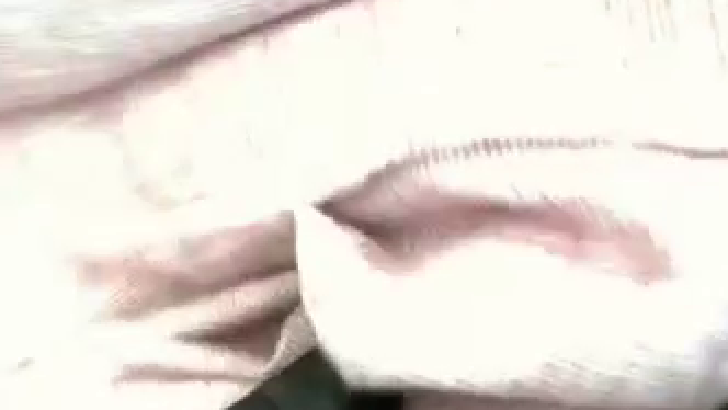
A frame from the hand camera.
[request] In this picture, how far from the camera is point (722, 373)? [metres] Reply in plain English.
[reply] Close to 0.063m.
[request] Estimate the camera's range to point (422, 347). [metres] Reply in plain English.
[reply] Close to 0.067m.
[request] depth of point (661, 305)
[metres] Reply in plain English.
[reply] 0.063m.
